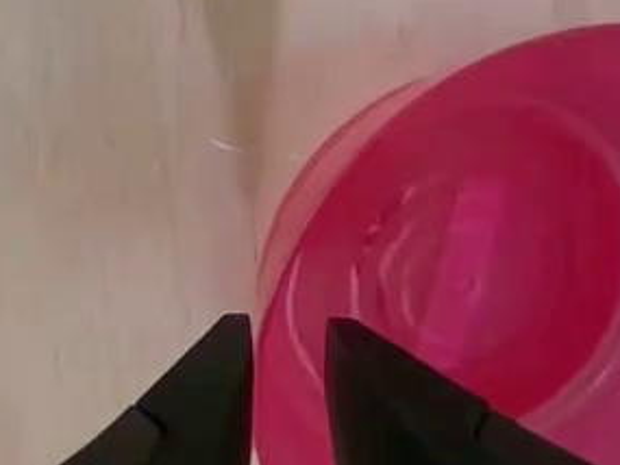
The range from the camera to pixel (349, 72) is 0.16 metres.
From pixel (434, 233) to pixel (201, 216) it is 0.05 metres.
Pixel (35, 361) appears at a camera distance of 0.15 metres.
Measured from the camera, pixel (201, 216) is 0.16 metres away.
